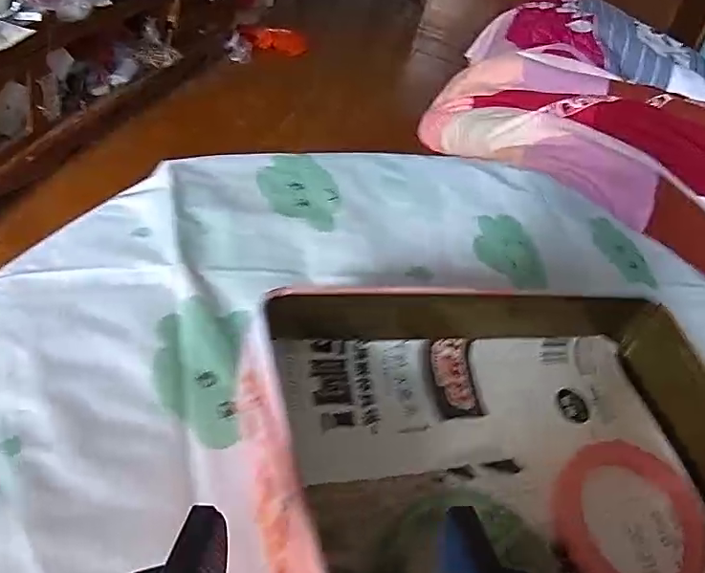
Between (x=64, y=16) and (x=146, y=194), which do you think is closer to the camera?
(x=146, y=194)

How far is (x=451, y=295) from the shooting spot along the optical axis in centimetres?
21.5

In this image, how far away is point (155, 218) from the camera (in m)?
0.254

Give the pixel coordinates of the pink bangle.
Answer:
(578, 530)

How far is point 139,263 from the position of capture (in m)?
0.233

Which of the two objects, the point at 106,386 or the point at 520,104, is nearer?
the point at 106,386

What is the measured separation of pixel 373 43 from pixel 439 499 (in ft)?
8.899

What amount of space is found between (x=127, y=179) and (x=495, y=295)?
1250mm

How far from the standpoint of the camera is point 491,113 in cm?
75.9

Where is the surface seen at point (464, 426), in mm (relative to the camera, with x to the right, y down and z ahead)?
(45, 54, 225)

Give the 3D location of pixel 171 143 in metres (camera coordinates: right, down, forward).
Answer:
(-0.466, -0.383, 1.466)

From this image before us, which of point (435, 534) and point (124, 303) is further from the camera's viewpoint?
point (124, 303)

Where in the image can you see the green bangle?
(407, 524)

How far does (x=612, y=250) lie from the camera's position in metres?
0.355

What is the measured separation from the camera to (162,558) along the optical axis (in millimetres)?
153

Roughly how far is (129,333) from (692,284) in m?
0.353

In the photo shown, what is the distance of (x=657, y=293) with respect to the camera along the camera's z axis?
1.110 feet

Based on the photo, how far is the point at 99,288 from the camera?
0.219 metres

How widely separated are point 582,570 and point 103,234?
0.238 metres
